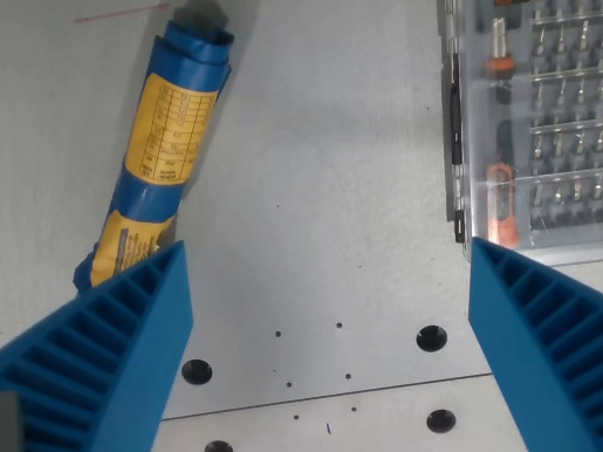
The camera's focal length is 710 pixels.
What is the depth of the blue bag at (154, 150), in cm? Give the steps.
Physical size ≈ 3.2 cm
Edges: (128, 141), (194, 164)
Apparent size = √((194 - 128)² + (164 - 141)²) = 70 px
Depth = focal length × physical size / apparent size = 710 × 3.2 / 70 = 32.5 cm
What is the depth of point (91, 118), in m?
0.358
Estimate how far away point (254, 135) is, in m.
0.363
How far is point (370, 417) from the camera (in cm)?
44.3
